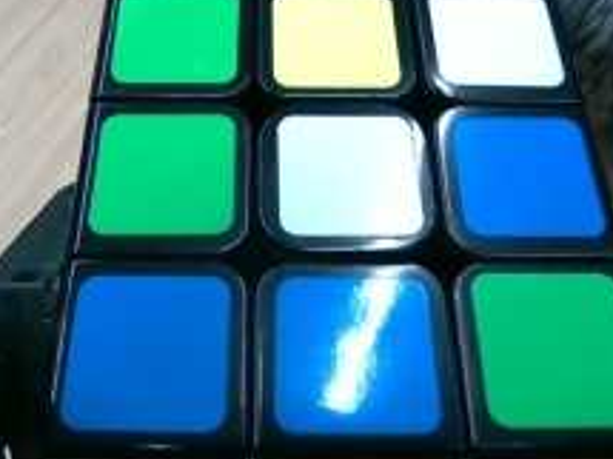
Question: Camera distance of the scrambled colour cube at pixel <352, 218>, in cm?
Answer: It's roughly 7.7 centimeters from the lens.

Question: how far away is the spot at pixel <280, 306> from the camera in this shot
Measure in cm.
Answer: Around 7.2 centimeters.

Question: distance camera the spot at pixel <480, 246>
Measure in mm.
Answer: 76 millimeters from the camera.

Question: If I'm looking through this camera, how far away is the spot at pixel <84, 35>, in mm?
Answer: The spot at pixel <84, 35> sits about 375 millimeters away.

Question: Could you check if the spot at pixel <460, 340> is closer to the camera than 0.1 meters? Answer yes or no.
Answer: yes

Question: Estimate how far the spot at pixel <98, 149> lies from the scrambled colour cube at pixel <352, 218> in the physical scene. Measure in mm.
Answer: Estimated: 34 millimeters.

